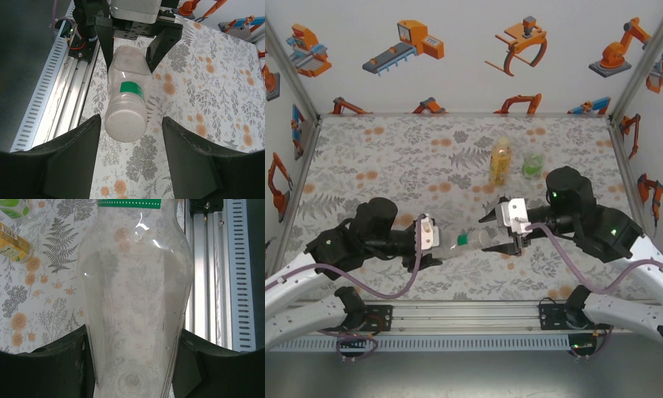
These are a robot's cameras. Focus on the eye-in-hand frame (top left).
Is the aluminium rail near column 62, row 95 to the gripper's left or to its right? -> Left.
whats the distance gripper tips -> the white cap near column 126, row 121
I need it in millimetres. -> 6 millimeters.
The aluminium rail near column 62, row 95: how far in front of the fingers, along the direction the hand points? I need it in millimetres. -> 211 millimeters.
